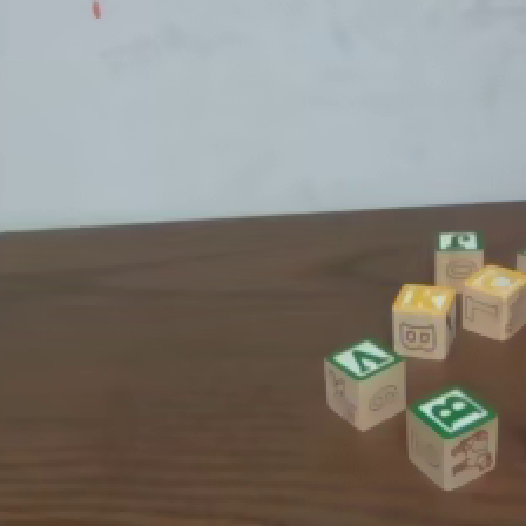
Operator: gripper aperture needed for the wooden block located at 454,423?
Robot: 4cm
